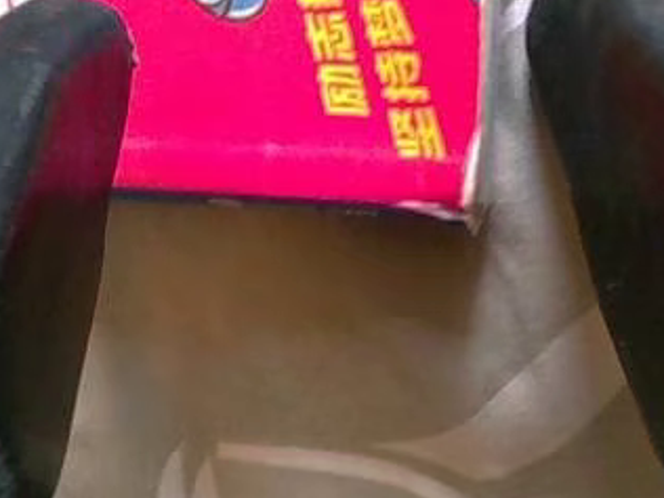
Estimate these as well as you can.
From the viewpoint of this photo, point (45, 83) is 67 millimetres away.
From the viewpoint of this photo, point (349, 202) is 99 millimetres away.
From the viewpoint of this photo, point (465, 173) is 95 millimetres away.
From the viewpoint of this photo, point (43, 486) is 69 millimetres away.
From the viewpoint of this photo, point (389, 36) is 99 millimetres away.
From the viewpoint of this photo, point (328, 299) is 114 millimetres away.
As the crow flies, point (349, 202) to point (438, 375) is 27 millimetres.
